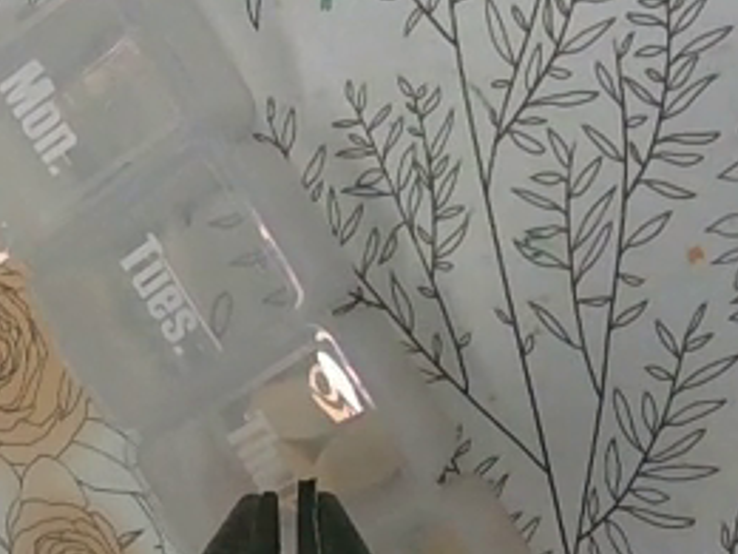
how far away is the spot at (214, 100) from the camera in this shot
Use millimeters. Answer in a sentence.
The spot at (214, 100) lies at roughly 160 mm from the camera.
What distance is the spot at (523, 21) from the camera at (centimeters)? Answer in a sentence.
From the lens, the spot at (523, 21) is about 15.5 cm away.
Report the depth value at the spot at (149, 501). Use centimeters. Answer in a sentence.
The estimated depth of the spot at (149, 501) from the camera is 18.6 cm.
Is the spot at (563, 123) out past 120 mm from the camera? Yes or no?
yes
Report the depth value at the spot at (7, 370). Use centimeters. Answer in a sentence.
The z-distance from the camera to the spot at (7, 370) is 19.2 cm.
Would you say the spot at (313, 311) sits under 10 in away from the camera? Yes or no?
yes
